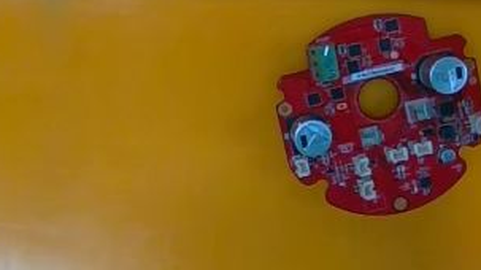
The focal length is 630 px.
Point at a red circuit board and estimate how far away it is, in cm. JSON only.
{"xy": [413, 156], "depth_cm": 28.2}
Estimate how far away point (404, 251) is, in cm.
30.9
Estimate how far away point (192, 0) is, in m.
0.274
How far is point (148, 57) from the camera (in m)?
0.282
